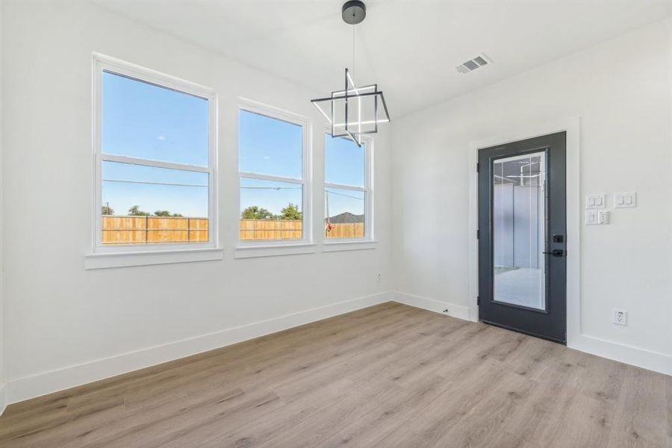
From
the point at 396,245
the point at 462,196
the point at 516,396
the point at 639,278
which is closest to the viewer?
the point at 516,396

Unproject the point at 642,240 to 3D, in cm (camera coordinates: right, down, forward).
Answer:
(267, 15, 255)

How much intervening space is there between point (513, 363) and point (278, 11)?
3.65m

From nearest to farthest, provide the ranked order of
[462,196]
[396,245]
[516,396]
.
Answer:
[516,396]
[462,196]
[396,245]

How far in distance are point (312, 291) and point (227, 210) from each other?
148 centimetres

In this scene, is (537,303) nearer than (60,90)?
No

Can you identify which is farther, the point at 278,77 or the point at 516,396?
the point at 278,77

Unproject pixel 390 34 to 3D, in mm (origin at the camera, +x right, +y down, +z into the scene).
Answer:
(493, -1724, 2660)

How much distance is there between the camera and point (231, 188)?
10.1 ft

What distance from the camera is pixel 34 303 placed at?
211 cm

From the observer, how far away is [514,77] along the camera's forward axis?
3.38 metres

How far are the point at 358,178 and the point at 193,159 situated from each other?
7.72ft

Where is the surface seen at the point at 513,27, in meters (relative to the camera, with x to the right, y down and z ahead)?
(1.55, -1.72, 2.55)

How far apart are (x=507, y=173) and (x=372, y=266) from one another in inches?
86.0

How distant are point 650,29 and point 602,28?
1.25 feet

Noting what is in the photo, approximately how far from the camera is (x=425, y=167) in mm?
4309

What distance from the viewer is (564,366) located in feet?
8.33

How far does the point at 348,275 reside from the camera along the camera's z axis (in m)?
4.17

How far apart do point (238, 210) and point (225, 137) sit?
0.77 metres

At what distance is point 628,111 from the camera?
2629 mm

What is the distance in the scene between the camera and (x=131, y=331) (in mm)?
2486

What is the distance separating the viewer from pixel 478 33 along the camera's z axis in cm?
263
